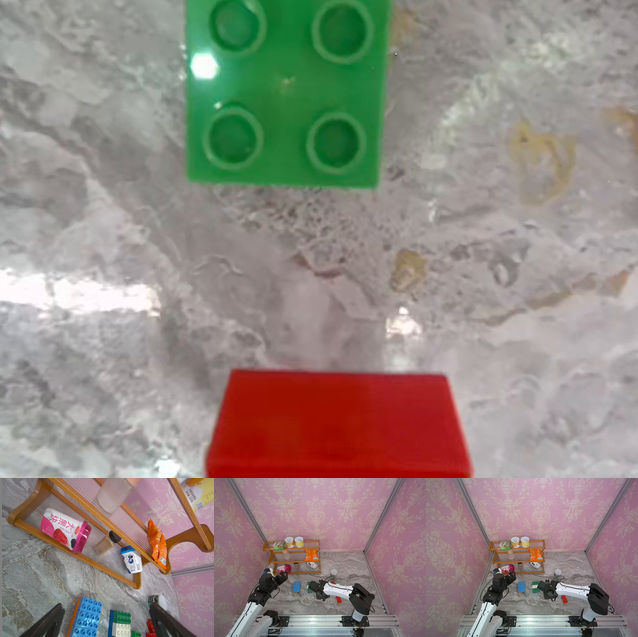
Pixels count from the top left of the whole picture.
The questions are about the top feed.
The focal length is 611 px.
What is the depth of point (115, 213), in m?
0.119
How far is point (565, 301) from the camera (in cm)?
13.2
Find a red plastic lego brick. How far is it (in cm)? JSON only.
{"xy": [336, 451], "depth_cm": 7.3}
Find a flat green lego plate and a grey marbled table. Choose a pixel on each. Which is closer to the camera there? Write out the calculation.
Flat green lego plate: at (291, 8), depth ≈ 9.2 cm
Grey marbled table: at (21, 320), depth ≈ 12.3 cm
Compare the depths: 9.2 < 12.3
Closer: flat green lego plate
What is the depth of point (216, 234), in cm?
12.1
